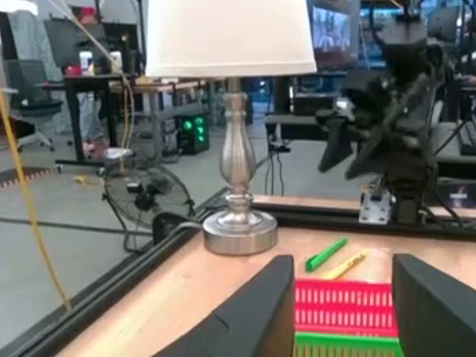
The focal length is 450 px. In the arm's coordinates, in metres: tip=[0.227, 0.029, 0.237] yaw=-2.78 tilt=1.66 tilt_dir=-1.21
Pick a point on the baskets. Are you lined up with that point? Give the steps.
Baskets: pixel (344, 341)
Where the gripper would land, going straight down: below the picture
Gap right in the picture ≈ 0.033 m
Gap up in the picture ≈ 0.256 m
Picture right, in the arm's axes = (cos(yaw), sin(yaw)) = (cos(-2.78), sin(-2.78)) = (-0.935, -0.354)
Picture up, in the arm's axes = (-sin(yaw), cos(yaw)) = (0.354, -0.935)
Move = gap right × picture right + gap up × picture up = 0.033 × (-0.935, -0.354) + 0.256 × (0.354, -0.935) = (0.060, -0.251) m
Target = tip + move = (0.227, 0.029) + (0.060, -0.251) = (0.287, -0.222) m
Length of the move = √(0.060² + (-0.251)²) = 0.258 m
Lined up (within 0.02 m)? 0.258 ≥ 0.02, so no
